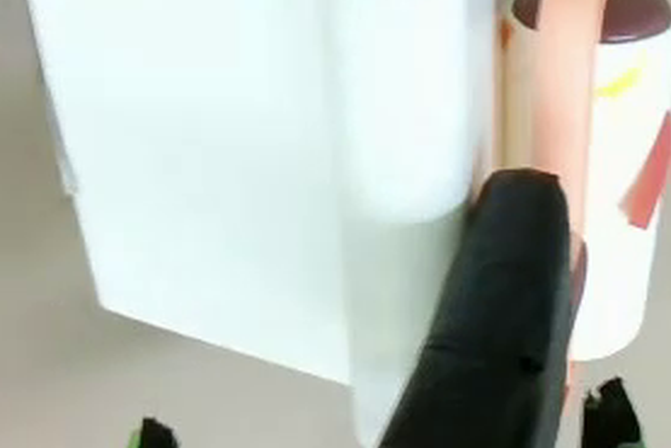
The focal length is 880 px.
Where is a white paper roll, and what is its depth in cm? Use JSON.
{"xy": [398, 10], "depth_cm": 14.0}
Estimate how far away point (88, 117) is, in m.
0.21
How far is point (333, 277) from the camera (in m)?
0.19
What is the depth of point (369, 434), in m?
0.19
